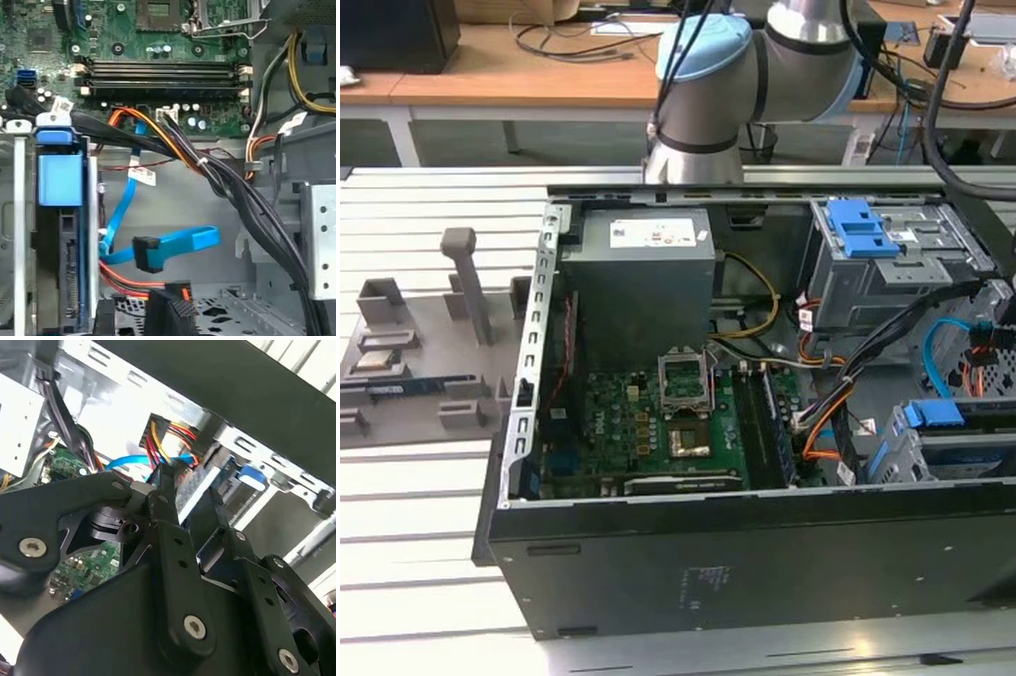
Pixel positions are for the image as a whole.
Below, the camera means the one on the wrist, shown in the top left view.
Input: Can you tell how far the spot at (307, 230) is from the camera? Use metres.
Output: The spot at (307, 230) appears at a camera distance of 0.209 meters.
Input: How far does the motherboard at (131, 23) lie from the point of view of this shot? Use metres.
Output: Measured from the camera, the motherboard at (131, 23) is 0.341 meters away.
Input: Say how far the disk at (58, 227) is from the motherboard at (131, 23). Use metres.
Output: The distance of the disk at (58, 227) from the motherboard at (131, 23) is about 0.226 meters.
Input: Which is the more distant of the spot at (332, 3) and the disk at (58, 227)?
Output: Comparing the spot at (332, 3) with the disk at (58, 227), the object at greater depth is the spot at (332, 3).
Input: Camera-to-spot at (186, 175) range? Use metres.
Output: Looking through the camera, the spot at (186, 175) is about 0.363 meters away.
Input: Pick the farther one: the spot at (34, 250) or the spot at (193, 279).
Output: Comparing the spot at (193, 279) and the spot at (34, 250), the more distant object is the spot at (193, 279).
